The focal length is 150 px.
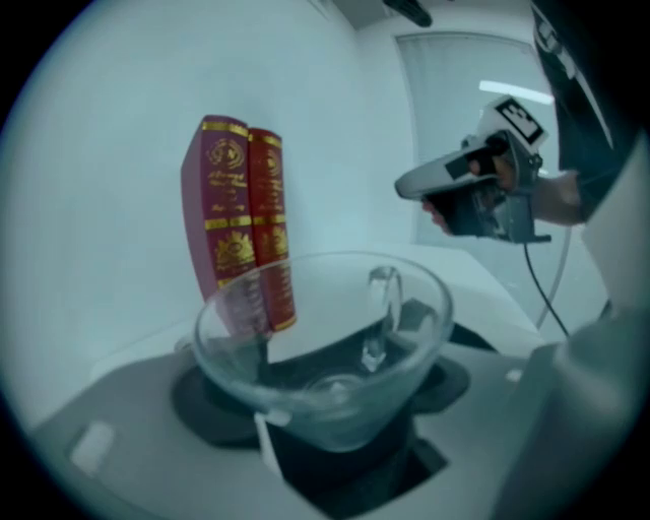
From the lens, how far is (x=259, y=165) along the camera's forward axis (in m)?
0.148

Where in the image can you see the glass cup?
(322,351)

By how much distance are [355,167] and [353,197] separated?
162 millimetres

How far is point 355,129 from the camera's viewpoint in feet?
2.104

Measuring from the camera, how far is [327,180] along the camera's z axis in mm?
529

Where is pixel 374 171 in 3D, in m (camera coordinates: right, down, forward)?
(0.298, -0.560, 0.854)

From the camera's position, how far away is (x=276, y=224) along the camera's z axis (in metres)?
0.183

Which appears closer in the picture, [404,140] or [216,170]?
[216,170]

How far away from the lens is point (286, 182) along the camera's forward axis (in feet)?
1.269

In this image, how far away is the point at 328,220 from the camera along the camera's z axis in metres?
0.576

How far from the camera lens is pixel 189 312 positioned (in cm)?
23.0

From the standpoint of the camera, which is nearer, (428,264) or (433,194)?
(433,194)

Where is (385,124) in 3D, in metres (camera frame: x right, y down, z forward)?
(0.364, -0.842, 0.725)

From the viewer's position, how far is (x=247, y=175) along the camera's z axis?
5.57 inches

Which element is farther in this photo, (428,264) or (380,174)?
(380,174)

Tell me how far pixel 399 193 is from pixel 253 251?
17.7 cm

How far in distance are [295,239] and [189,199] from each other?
1.022 ft

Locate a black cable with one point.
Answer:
(549,307)

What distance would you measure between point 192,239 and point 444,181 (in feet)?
1.021
